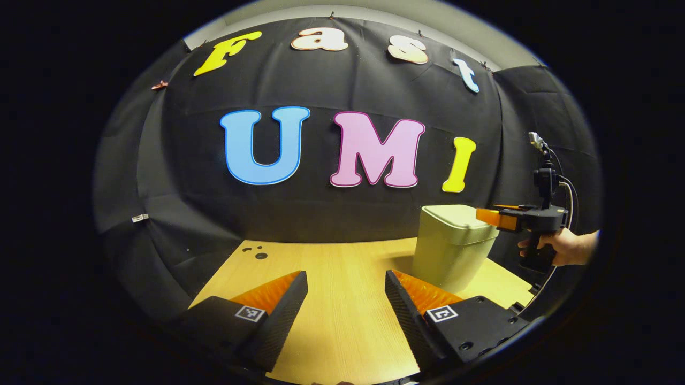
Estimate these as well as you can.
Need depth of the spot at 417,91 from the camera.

About 527 mm

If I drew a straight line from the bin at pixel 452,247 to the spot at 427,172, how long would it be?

About 426 mm

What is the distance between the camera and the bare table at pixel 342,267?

About 592 mm

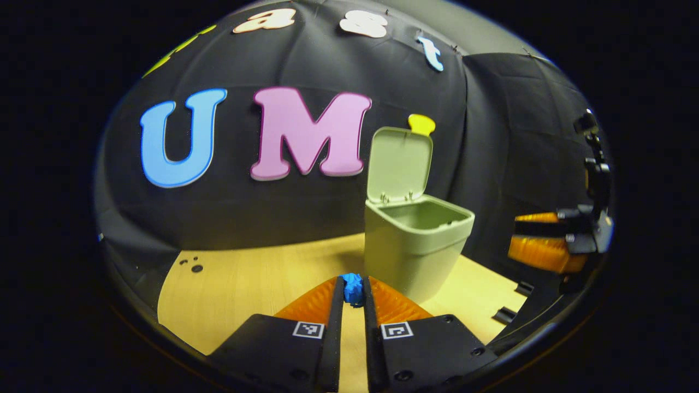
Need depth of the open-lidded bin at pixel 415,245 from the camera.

About 254 mm

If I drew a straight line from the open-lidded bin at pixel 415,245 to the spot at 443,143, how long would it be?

About 702 mm

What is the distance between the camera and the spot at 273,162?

About 442 mm

